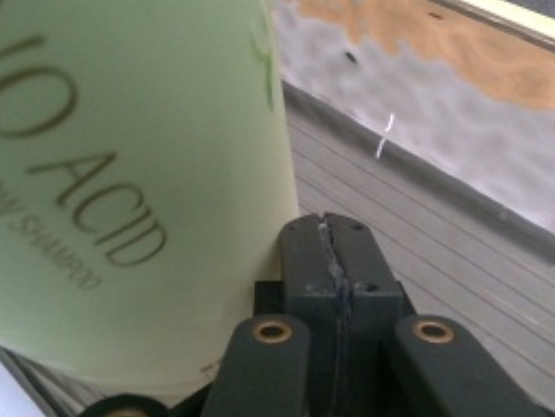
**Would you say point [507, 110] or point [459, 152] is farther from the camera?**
point [459, 152]

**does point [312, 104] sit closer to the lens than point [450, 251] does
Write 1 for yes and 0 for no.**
0

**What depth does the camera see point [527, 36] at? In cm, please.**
~13.5 centimeters

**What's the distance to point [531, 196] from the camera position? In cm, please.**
~17.7 centimeters

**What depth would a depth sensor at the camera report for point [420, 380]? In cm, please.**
~6.1 centimeters

